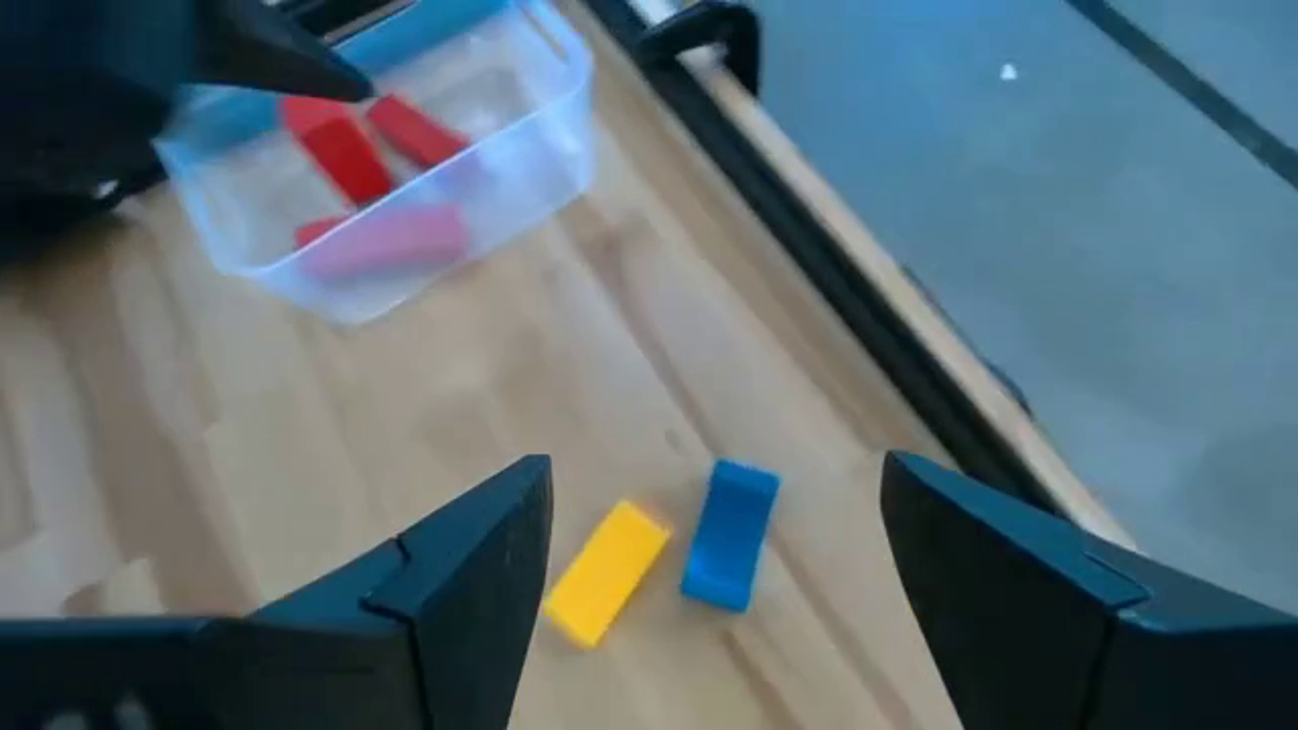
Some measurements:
Question: At a 3 inches opening, is the blue block at column 729, row 536 too wide for the gripper fingers? Write 1 for yes and 0 for no.
Answer: 0

Question: Hey, the place where the yellow block at column 605, row 574 is: how would the blue block at column 729, row 536 have to move to get there, in the camera's left/right, up/down and forward/back? Roughly is fine.
Answer: Left: 2 inches, down: 1 inch, back: 0 inches

